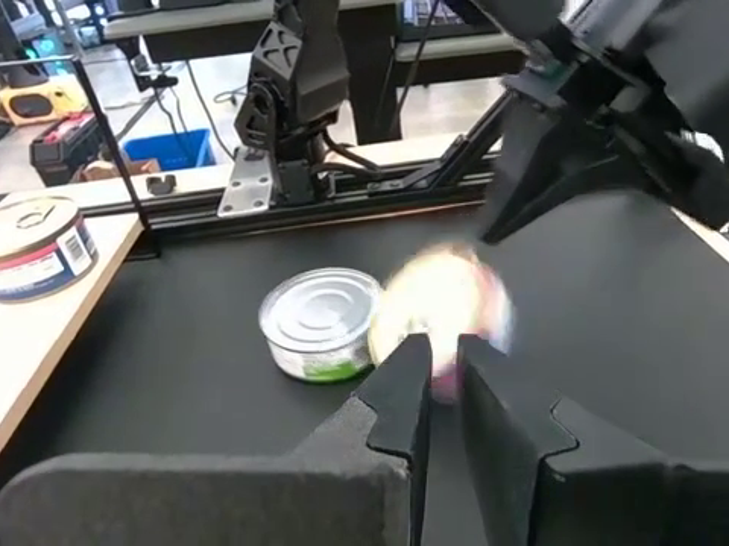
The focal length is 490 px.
1. How far away does the point at [526, 76] sit from the point where this was shot? Tell me briefly.
About 21.8 cm from the camera.
2. How far apart are the point at [456, 243] and the point at [629, 76] in real space, point to point? Answer in a sentence.
The distance is about 25.0 cm.
3. Depth check: is the point at [710, 179] in front of the point at [252, 129] from the camera's point of view? (yes/no)
yes
4. How far away from the viewer does the point at [545, 314] sit? Tell me briefly.
Close to 34.9 cm.
5. I need the actual distance from the point at [471, 522] to the point at [526, 76], not the on-screen one. Answer in a sentence.
That's roughly 21.4 cm.
